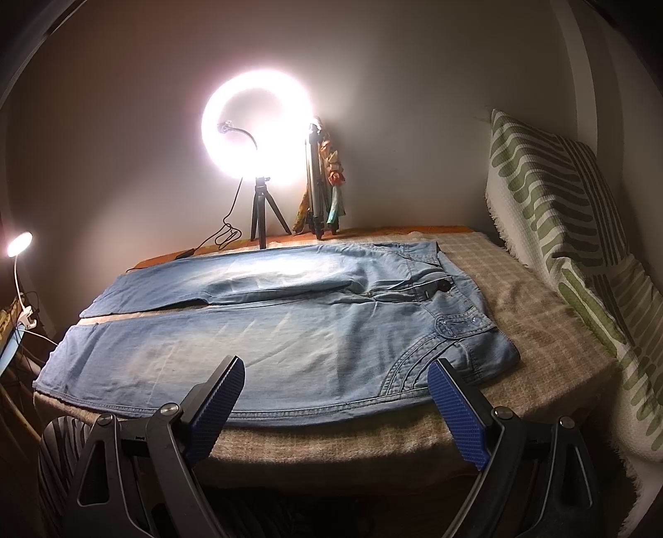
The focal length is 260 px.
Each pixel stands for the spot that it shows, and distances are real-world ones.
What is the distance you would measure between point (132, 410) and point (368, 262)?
1.613 ft

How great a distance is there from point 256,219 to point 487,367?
2.190 feet

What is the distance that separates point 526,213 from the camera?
512 millimetres

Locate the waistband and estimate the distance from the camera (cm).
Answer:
[456, 298], 38.3 cm

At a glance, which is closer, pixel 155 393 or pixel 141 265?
pixel 155 393

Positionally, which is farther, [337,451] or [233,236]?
[233,236]

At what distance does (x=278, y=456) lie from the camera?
0.683 feet

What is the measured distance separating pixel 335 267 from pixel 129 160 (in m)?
0.81

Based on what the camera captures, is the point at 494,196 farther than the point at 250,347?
Yes

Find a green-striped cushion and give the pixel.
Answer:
(572,232)

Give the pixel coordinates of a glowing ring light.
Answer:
[257, 124]

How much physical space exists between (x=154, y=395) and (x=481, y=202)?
958 mm

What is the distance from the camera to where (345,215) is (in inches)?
29.32

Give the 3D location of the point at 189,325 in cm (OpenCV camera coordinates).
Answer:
(-24.9, 7.2, 38.7)

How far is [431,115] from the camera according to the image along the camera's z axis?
1.916 feet

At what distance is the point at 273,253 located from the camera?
607mm

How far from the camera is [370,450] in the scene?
210mm

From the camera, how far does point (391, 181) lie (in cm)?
69.2

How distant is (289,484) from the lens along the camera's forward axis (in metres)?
0.21

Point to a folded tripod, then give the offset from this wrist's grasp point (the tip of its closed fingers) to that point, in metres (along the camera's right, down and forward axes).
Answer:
(315, 178), offset (-0.049, -0.308, 0.494)

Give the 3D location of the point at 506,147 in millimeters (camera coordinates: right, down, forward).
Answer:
(502, -397, 539)
